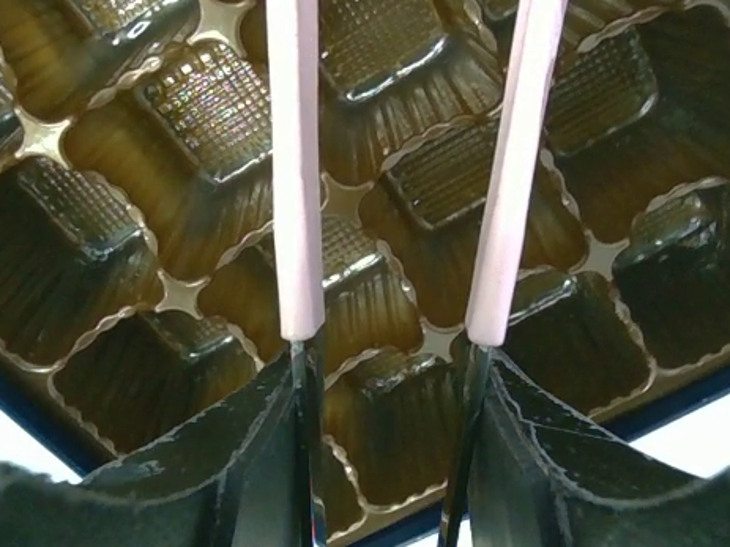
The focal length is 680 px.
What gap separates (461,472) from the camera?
0.130 metres

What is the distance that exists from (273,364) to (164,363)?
0.097 m

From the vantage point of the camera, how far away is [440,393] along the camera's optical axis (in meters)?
0.213

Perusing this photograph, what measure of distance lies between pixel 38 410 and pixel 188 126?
79 millimetres

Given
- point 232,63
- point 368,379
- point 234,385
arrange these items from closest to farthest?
point 232,63 → point 234,385 → point 368,379

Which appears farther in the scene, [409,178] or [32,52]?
[409,178]

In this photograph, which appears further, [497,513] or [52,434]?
[52,434]

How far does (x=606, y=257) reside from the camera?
15.2 centimetres

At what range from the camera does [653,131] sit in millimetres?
174

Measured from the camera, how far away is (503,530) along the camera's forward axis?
0.084 metres

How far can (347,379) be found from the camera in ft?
0.717

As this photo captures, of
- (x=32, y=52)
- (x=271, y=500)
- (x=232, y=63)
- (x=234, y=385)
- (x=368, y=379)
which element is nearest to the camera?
(x=271, y=500)

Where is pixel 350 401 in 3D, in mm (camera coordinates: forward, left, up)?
(213, 4, -40)

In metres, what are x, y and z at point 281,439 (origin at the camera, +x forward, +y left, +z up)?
(0.093, 0.011, -0.022)

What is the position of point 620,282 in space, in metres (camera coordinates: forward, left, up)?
(0.200, -0.077, -0.003)

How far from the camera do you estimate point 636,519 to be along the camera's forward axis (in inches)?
1.69

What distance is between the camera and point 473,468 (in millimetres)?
115

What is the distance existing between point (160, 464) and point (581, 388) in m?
0.132

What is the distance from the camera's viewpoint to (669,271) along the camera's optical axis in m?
0.196

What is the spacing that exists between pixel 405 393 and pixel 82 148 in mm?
124

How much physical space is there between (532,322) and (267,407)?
13.0 cm

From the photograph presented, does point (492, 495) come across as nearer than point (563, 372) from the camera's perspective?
Yes

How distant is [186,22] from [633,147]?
0.114m
